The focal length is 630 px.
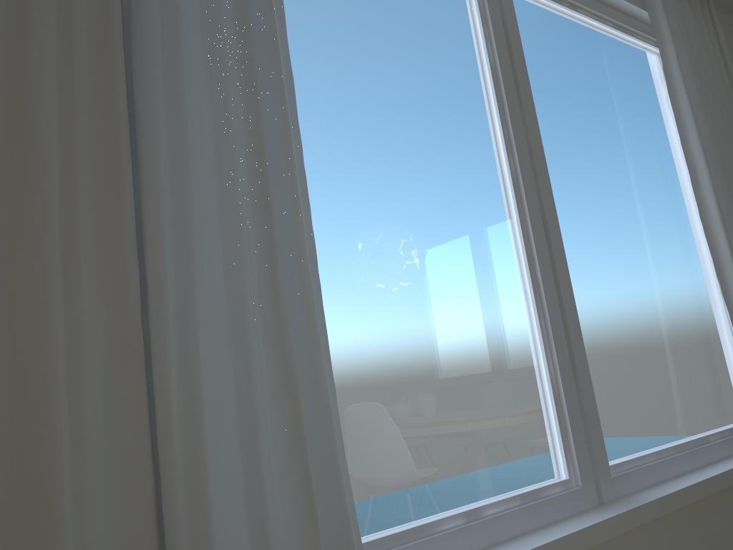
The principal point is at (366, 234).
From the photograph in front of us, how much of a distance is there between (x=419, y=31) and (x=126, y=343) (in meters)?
1.39

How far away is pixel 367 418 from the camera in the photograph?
1.49 meters

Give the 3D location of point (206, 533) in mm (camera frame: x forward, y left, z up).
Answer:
(970, 245, -456)

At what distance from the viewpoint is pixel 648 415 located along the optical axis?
86.5 inches

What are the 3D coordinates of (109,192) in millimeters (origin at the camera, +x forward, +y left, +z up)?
(1094, 444, 74)

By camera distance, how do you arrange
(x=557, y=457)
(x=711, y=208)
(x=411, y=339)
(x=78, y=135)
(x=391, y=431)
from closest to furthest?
1. (x=78, y=135)
2. (x=391, y=431)
3. (x=411, y=339)
4. (x=557, y=457)
5. (x=711, y=208)

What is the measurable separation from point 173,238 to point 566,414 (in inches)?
52.2

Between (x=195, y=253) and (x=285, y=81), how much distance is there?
49 centimetres

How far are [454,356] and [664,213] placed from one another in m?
1.46

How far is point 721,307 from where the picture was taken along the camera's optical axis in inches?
109

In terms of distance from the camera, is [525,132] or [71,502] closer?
[71,502]

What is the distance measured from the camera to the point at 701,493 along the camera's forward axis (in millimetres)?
2009

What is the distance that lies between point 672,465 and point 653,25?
1876mm

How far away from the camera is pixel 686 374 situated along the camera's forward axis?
2.43m

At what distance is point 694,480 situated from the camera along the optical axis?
6.69 feet

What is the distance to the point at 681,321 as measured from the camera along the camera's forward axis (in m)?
2.51

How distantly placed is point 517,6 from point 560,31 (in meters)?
0.26

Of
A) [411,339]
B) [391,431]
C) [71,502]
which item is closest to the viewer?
[71,502]

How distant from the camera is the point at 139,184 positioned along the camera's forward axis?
1.13m

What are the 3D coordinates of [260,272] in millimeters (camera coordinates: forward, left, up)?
(1210, 202, -72)

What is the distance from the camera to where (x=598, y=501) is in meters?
1.89

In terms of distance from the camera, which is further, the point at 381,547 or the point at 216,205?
the point at 381,547

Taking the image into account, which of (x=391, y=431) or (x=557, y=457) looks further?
(x=557, y=457)
